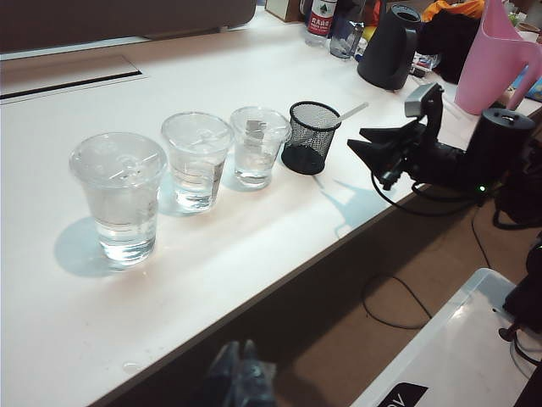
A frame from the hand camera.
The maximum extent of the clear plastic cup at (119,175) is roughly 15.4 centimeters.
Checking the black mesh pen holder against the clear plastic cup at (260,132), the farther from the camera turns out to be the black mesh pen holder.
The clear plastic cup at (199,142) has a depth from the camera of 50.3 centimeters.
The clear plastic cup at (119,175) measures 7.9 centimeters across.
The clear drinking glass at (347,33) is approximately 7.6 centimeters in width.
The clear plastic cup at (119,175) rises 14.9 centimeters from the work surface.
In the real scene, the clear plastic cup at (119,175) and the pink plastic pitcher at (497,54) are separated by 90.8 centimeters, point to point.
